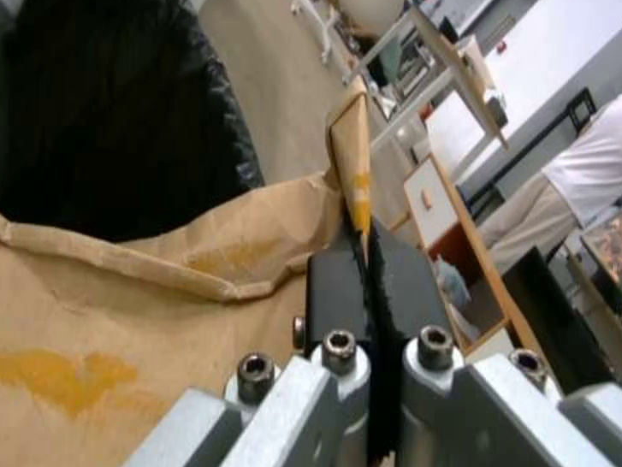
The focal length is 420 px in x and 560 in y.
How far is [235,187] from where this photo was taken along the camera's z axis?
214mm

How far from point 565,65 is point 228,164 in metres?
4.165

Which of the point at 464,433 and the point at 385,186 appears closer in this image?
the point at 464,433

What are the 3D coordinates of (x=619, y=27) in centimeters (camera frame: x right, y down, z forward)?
(247.2, -123.7, 325.8)

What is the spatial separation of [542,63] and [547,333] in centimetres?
282.3

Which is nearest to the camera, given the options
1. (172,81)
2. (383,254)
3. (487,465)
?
(487,465)

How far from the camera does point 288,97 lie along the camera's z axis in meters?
2.002

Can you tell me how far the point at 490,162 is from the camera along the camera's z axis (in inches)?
149.96

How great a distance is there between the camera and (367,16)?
3.220m

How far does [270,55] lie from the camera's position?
6.933ft

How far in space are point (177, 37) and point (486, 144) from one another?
293.3 cm

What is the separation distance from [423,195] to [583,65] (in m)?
2.267

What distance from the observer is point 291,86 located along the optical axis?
2.122 m

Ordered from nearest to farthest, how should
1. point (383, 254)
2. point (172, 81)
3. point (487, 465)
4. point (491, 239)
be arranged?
point (487, 465) → point (383, 254) → point (172, 81) → point (491, 239)

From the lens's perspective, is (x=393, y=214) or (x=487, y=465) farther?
(x=393, y=214)

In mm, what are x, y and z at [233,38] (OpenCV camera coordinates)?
(-326, -614, 1768)

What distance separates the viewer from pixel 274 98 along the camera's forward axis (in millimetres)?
1833

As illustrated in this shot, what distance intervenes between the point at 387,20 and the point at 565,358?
2329 millimetres

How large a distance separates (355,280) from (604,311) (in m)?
3.052

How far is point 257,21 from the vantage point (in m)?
2.212

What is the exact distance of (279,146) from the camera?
1605mm

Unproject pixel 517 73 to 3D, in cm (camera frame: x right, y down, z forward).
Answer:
(201.3, -117.5, 401.0)

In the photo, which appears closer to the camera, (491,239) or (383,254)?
(383,254)
